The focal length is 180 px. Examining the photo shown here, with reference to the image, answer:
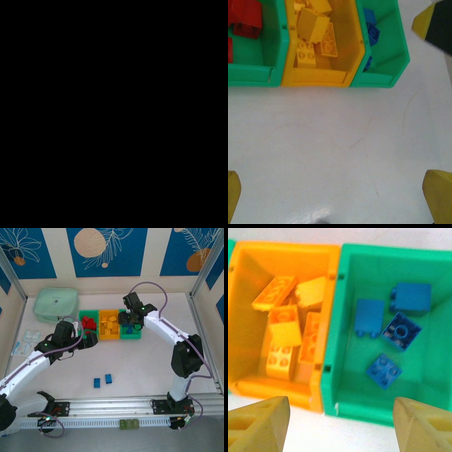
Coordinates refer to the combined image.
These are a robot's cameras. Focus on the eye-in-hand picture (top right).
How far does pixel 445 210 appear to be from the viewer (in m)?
0.081

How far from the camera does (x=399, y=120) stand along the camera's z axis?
433 millimetres

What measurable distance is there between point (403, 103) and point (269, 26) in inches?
13.61

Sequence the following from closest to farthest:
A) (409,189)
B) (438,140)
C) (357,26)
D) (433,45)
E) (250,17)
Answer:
(433,45) → (250,17) → (357,26) → (409,189) → (438,140)

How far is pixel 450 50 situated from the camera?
18.4 centimetres

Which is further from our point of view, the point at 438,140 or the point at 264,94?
the point at 438,140

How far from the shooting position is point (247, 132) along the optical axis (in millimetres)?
235

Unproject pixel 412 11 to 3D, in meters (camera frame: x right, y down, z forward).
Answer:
(0.220, -0.304, 0.567)

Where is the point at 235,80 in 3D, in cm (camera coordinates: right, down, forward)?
(-12.2, -3.6, 20.7)

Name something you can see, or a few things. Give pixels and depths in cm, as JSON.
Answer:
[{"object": "orange container", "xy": [314, 77], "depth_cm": 26.5}]

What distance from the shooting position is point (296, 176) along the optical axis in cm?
26.5

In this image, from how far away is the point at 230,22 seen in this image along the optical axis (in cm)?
21.6

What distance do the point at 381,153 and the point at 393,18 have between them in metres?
0.269

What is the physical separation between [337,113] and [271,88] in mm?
123

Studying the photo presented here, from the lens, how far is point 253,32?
248mm

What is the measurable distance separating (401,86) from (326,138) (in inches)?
10.22

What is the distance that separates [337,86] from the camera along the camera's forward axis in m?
0.302

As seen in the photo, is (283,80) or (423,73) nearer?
(283,80)
